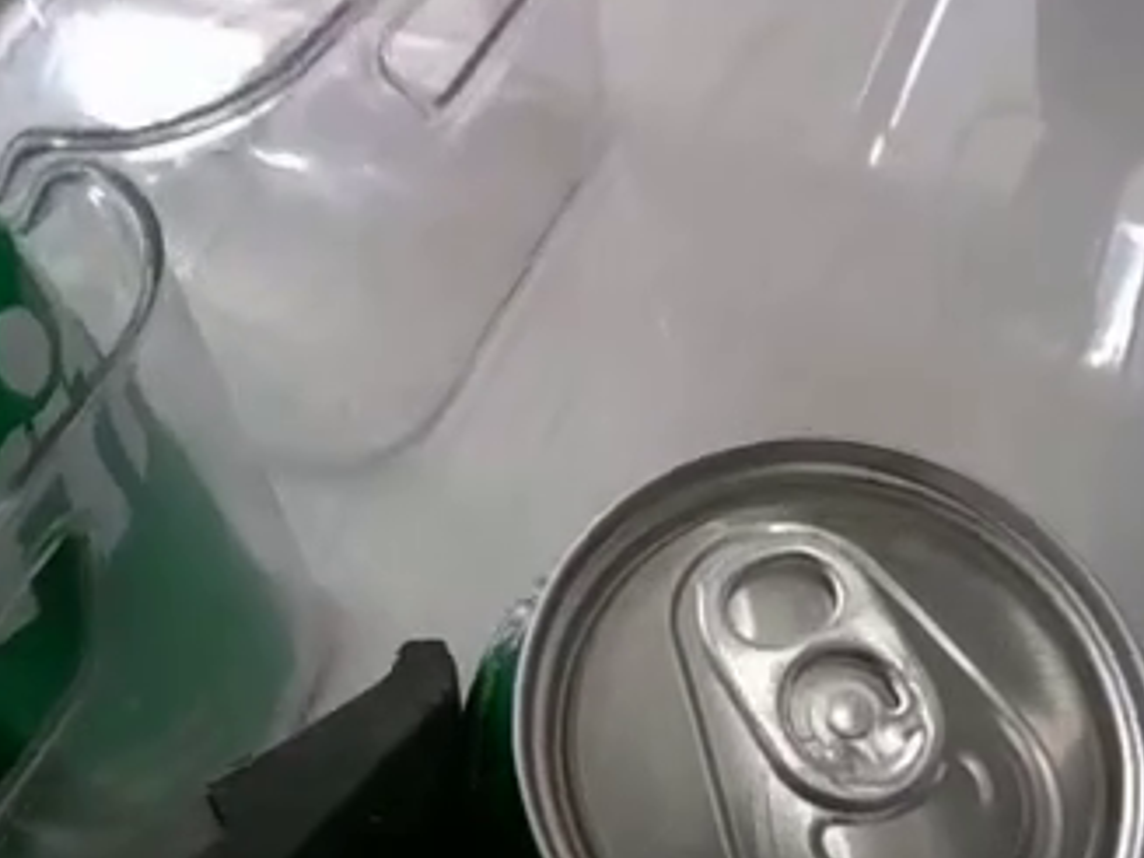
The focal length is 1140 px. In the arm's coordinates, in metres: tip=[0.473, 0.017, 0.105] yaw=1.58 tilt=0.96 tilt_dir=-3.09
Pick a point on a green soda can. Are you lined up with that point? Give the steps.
Green soda can: pixel (827, 730)
Going straight down, the gripper lands at: (812, 707)
Gap right in the picture ≈ 0.001 m
Gap up in the picture ≈ -0.008 m
Picture right, in the arm's axes = (cos(yaw), sin(yaw)) = (cos(1.58), sin(1.58)) = (-0.009, 1.000)
Picture up, in the arm's axes = (-sin(yaw), cos(yaw)) = (-1.000, -0.009)
Move = gap right × picture right + gap up × picture up = 0.001 × (-0.009, 1.000) + (-0.008) × (-1.000, -0.009) = (0.008, 0.001) m
Goal = tip + move = (0.473, 0.017) + (0.008, 0.001) = (0.481, 0.018) m
Distance to move = √(0.008² + 0.001²) = 0.008 m
Lined up (within 0.02 m)? 0.008 < 0.02, so yes
